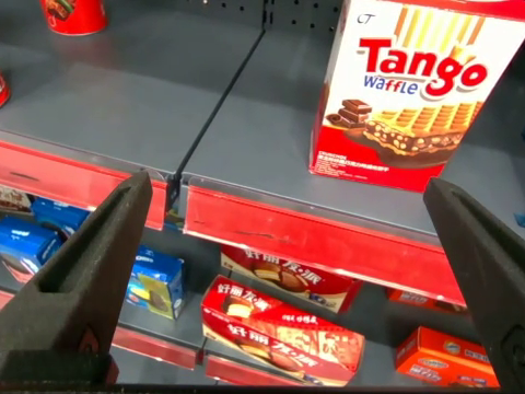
the glossy rectangular wafer box @ (x=294, y=340) max extent (cm):
23.7
the glossy rectangular wafer box @ (x=294, y=340) vs the red carton @ (x=328, y=289) nearer camera:
glossy rectangular wafer box
